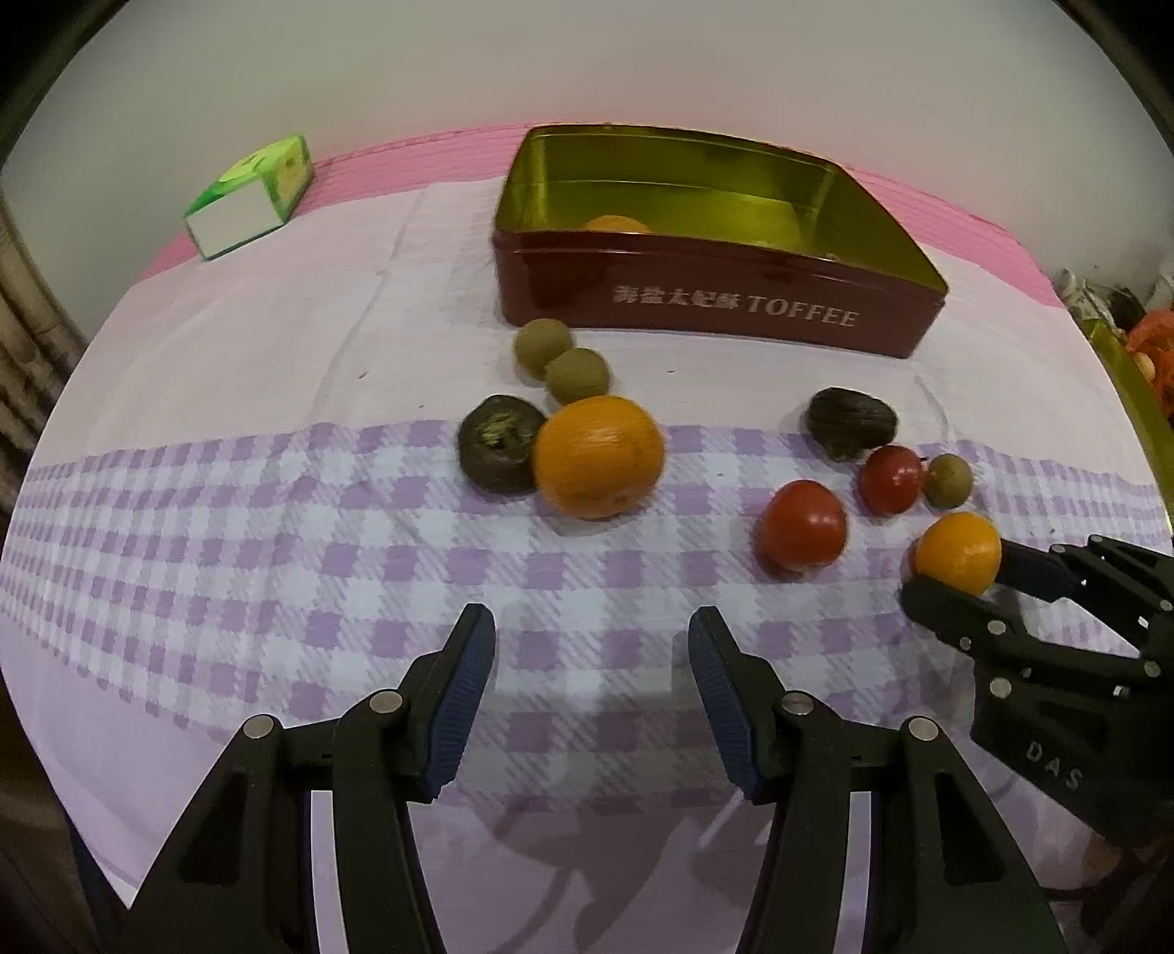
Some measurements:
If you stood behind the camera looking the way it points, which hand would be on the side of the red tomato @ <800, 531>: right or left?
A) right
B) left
A
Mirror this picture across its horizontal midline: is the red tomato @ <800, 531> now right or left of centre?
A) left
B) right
B
